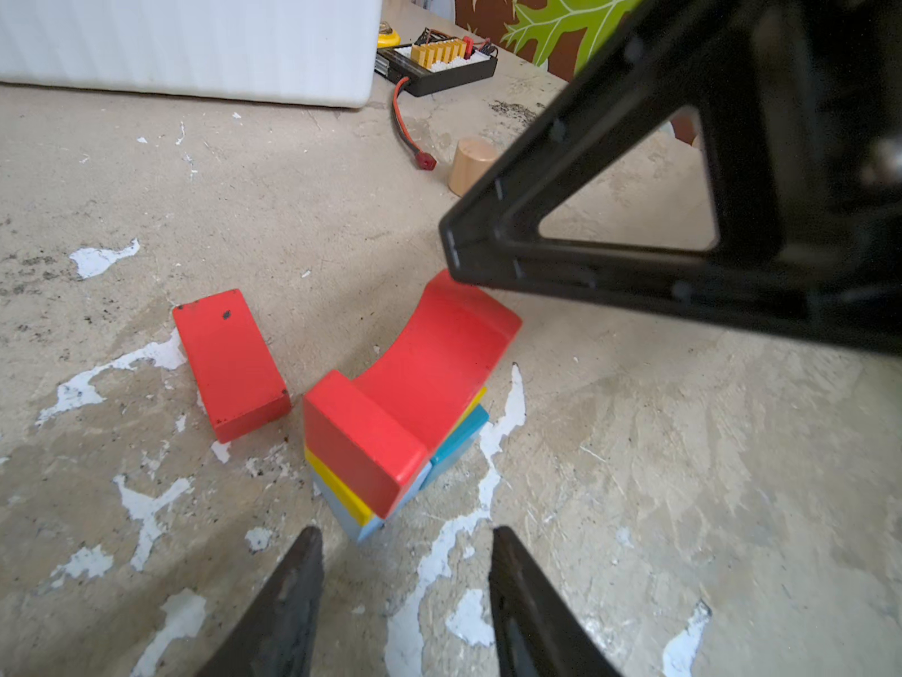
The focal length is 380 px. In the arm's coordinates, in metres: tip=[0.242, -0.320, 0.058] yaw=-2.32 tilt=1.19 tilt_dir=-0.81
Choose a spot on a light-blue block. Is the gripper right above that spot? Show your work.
Light-blue block: pixel (358, 532)
Where the gripper would land: (380, 592)
Error right in the picture: about -0.009 m
Error up in the picture: about 0.013 m
Picture right, in the arm's axes = (cos(yaw), sin(yaw)) = (cos(-2.32), sin(-2.32)) = (-0.681, -0.732)
Picture up, in the arm's axes = (-sin(yaw), cos(yaw)) = (0.732, -0.681)
Move = error right * picture right + error up * picture up = -0.009 * (-0.681, -0.732) + 0.013 * (0.732, -0.681) = (0.016, -0.002) m
Goal = tip + move = (0.242, -0.320) + (0.016, -0.002) = (0.258, -0.322) m
Length of the move = sqrt(0.016^2 + (-0.002)^2) = 0.016 m
Lined up (within 0.02 m)? 0.016 < 0.02, so yes
